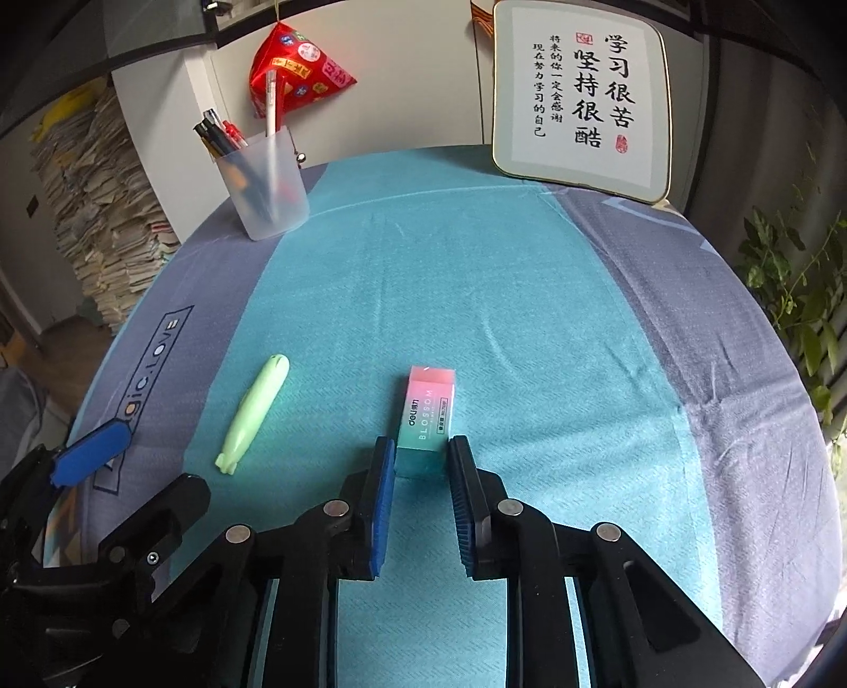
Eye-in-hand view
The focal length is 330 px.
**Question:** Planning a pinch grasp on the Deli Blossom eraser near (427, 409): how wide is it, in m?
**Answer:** ~0.019 m

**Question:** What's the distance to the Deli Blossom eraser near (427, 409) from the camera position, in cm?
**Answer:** ~12.8 cm

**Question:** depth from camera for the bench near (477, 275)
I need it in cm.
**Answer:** ~19.3 cm

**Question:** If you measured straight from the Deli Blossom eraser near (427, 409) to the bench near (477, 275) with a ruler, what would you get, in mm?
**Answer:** ~101 mm

